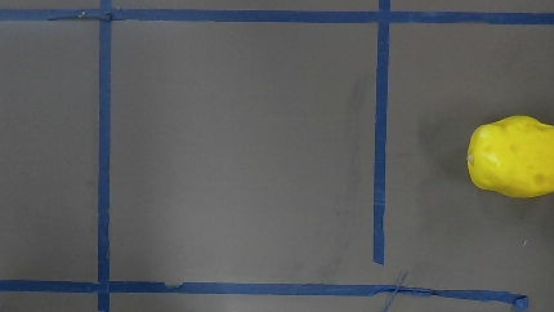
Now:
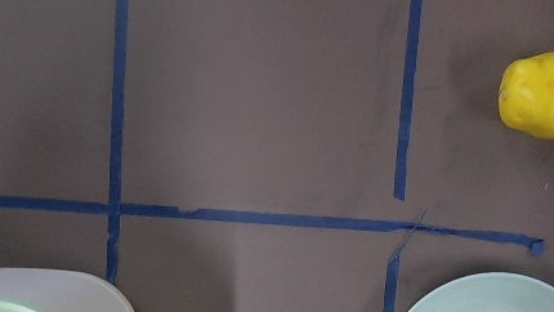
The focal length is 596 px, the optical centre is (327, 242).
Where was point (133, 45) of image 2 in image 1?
[116, 132]
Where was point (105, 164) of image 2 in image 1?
[93, 245]
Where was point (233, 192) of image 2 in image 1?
[217, 265]
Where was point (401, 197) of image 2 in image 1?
[381, 262]
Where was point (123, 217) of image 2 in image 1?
[112, 294]
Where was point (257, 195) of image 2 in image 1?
[240, 267]
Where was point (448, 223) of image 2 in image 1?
[430, 285]
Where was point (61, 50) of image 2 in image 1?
[49, 141]
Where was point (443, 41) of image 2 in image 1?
[412, 110]
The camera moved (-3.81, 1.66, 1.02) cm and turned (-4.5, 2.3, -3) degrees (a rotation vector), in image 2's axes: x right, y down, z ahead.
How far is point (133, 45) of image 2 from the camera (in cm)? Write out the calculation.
Match in image 1: (116, 132)
Lens distortion: small
With the camera's turn undone = (116, 132) rotated by (4.5, -2.3, 3) degrees = (92, 69)
Shift in x = 92 − 133 = -41 px
Pixels from centre = 92 − 327 = -235 px
Depth = (focal length × move right − pixels from centre × move ahead) ÷ shift = (596 × (-3.81) − (-235) × 1.02) ÷ (-41) = (-2270.76 − (-239.7)) ÷ (-41) = -2031.06 ÷ (-41) = 49.5 cm
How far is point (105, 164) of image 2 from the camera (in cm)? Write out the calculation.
Match in image 1: (93, 245)
Lens distortion: small
With the camera's turn undone = (93, 245) rotated by (4.5, -2.3, 3) degrees = (65, 185)
Shift in x = 65 − 105 = -40 px
Pixels from centre = 65 − 327 = -262 px
Depth = (focal length × move right − pixels from centre × move ahead) ÷ shift = (596 × (-3.81) − (-262) × 1.02) ÷ (-40) = (-2270.76 − (-267.24)) ÷ (-40) = -2003.52 ÷ (-40) = 50.1 cm
